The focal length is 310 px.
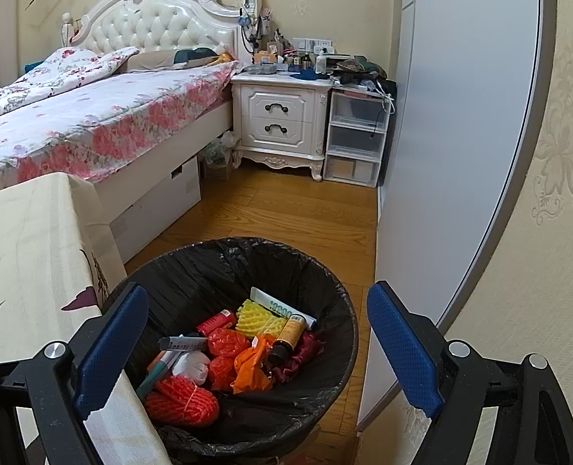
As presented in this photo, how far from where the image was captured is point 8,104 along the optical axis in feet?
2.887

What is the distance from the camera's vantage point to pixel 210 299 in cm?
37.9

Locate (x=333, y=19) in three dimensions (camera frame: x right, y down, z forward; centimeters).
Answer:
(31.9, -127.6, 155.2)

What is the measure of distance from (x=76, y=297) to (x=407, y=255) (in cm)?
66.6

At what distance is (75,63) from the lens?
158.7 centimetres

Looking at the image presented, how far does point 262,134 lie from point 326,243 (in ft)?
2.404

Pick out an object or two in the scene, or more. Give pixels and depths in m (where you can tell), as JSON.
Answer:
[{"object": "brown bottle", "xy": [289, 335], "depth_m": 0.329}, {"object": "red rope coil", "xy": [182, 402]}, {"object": "white nightstand", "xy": [282, 120], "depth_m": 1.565}, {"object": "floor", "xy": [282, 211], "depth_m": 1.464}, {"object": "floral bed", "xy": [56, 131], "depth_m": 0.635}, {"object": "grey wardrobe", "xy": [459, 105], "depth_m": 0.430}]

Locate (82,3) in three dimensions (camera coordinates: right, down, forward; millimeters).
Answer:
(-1721, -1948, 1678)

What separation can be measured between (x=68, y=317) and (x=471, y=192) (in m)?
0.462

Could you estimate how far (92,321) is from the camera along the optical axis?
0.254 ft

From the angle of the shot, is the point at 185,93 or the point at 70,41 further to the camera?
the point at 70,41

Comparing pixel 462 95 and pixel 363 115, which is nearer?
pixel 462 95

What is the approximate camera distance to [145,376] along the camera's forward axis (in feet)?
0.897

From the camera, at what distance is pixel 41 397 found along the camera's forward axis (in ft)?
0.150

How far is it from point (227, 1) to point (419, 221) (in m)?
1.862

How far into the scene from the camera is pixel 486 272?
280 millimetres

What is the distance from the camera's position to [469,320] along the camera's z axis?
0.959 feet

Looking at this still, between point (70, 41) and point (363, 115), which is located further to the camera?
point (70, 41)
